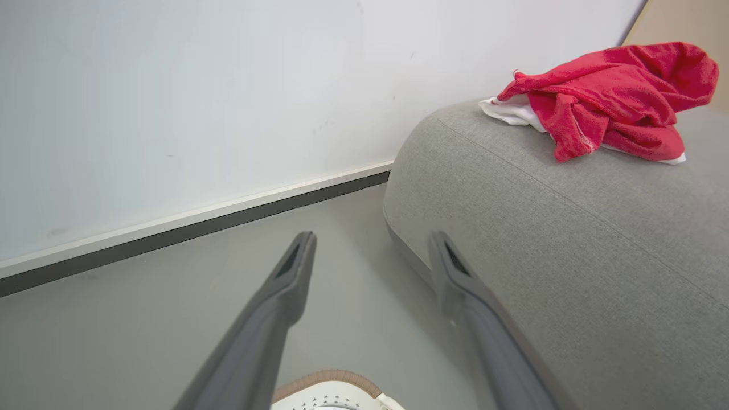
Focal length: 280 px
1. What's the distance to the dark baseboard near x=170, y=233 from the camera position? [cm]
Depth: 55.1 cm.
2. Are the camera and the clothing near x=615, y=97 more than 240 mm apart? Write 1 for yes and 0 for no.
1
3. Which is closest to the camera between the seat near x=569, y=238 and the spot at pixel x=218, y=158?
The seat near x=569, y=238 is closest.
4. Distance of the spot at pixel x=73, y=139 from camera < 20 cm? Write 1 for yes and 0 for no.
0
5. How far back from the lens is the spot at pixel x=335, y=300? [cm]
53.1 cm, roughly.
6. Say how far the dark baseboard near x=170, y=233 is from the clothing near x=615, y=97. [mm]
About 752 mm, straight-line.
